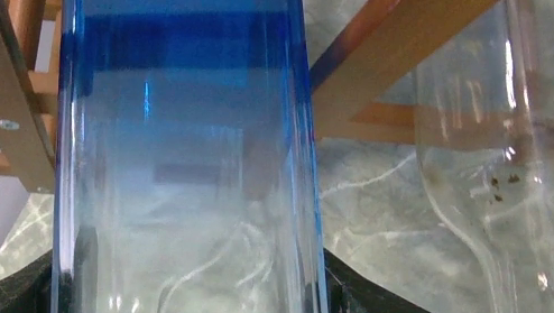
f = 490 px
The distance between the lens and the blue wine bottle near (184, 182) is 4 inches.
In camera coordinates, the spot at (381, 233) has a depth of 10 inches.
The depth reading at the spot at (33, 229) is 16 inches.
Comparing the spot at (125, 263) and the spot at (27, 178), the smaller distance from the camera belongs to the spot at (125, 263).
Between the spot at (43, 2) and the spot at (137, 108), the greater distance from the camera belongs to the spot at (43, 2).
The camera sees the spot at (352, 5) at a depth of 12 inches.
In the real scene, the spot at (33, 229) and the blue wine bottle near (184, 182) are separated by 14 inches, point to point.
